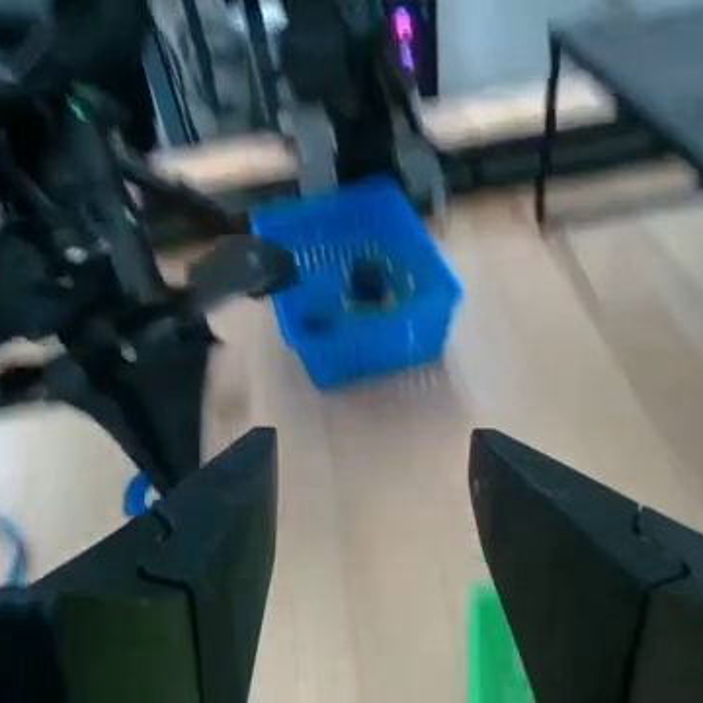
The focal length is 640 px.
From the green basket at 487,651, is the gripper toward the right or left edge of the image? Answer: left
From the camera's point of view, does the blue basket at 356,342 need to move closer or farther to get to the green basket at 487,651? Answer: closer
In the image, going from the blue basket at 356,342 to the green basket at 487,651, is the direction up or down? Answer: down
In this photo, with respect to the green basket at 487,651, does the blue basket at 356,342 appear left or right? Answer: left
